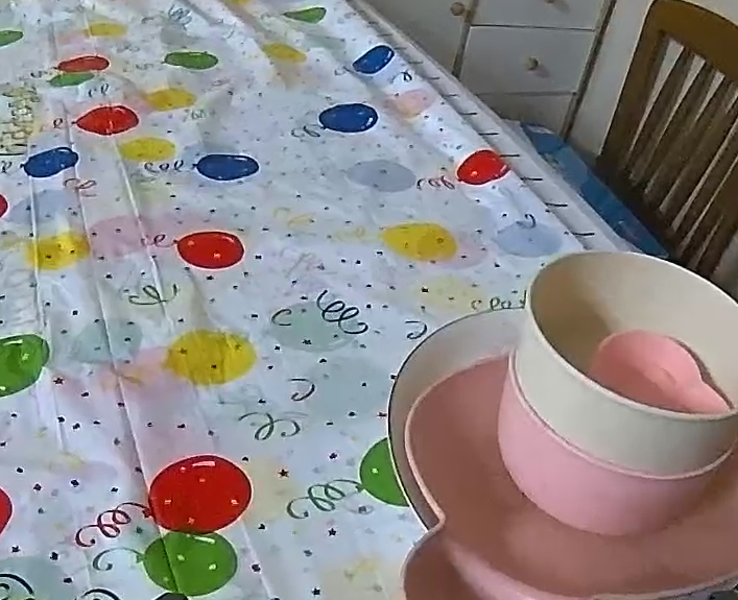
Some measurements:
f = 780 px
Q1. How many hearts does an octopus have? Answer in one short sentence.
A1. An octopus has three hearts.

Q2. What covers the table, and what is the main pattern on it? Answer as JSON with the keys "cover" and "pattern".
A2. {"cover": "tablecloth", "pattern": "colourful balloons"}

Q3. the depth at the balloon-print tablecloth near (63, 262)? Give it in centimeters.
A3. approximately 47.6 cm

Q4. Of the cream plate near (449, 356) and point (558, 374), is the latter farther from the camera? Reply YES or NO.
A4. NO

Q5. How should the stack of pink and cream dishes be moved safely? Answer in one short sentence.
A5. Lift it from the bottom dish and keep it level so the pieces on top don't slide off.

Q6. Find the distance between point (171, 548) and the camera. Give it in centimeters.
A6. approximately 33.7 cm

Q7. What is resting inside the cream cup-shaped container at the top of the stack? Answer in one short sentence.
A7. A pink item with a rounded end, which looks like a spoon or scoop, is inside it.

